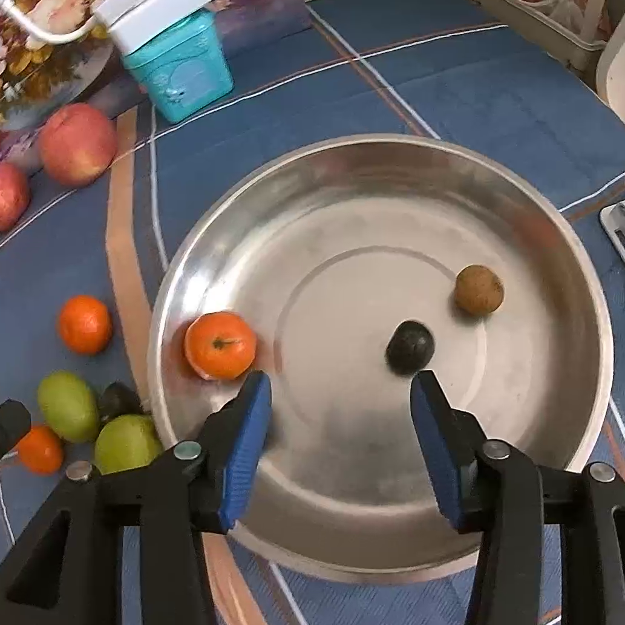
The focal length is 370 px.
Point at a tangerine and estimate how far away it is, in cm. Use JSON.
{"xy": [219, 340], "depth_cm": 17.6}
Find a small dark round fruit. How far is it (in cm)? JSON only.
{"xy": [411, 343], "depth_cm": 17.1}
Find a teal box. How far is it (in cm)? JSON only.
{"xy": [183, 69], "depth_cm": 25.5}
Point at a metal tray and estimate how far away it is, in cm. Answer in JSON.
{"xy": [347, 239], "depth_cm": 22.2}
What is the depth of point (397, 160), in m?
0.214
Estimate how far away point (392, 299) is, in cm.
20.5
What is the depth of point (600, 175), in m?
0.216
